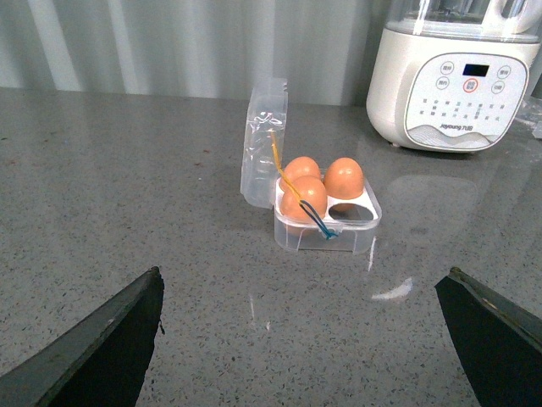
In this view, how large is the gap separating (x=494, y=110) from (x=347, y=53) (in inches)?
13.00

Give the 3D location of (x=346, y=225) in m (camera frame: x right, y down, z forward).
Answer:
(0.068, 0.015, 0.300)

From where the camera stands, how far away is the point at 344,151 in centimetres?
52.5

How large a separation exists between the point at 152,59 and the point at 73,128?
0.829 feet

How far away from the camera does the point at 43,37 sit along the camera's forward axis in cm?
69.8

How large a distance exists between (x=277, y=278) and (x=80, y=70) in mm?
712

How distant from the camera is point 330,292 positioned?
27.5 centimetres

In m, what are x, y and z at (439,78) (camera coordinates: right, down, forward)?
(0.227, -0.174, 0.449)

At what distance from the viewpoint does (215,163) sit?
469 mm

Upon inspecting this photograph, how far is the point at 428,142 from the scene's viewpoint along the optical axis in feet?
1.63

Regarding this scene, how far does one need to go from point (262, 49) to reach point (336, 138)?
27.7 cm

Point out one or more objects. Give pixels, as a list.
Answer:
- blue-and-yellow band [301,199]

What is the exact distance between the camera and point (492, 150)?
1.829 ft

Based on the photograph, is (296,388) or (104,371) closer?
(104,371)

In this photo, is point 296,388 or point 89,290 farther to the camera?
point 89,290

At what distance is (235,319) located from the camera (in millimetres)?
248

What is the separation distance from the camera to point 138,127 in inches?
22.72

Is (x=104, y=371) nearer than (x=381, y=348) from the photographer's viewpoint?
Yes
